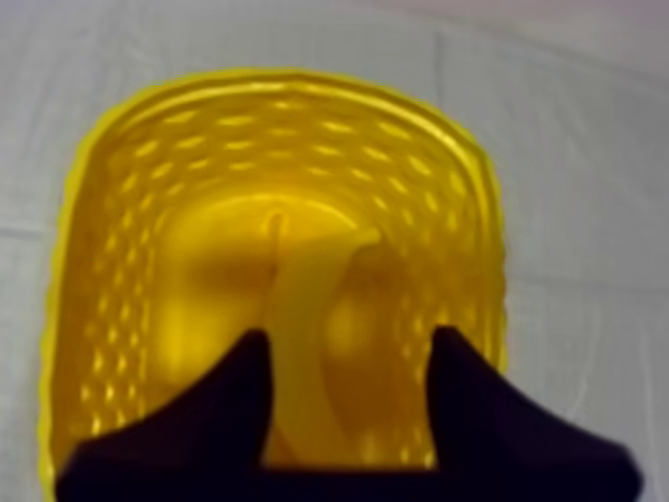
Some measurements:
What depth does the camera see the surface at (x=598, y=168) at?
Approximately 351 mm.
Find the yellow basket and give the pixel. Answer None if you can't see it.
(x=294, y=82)
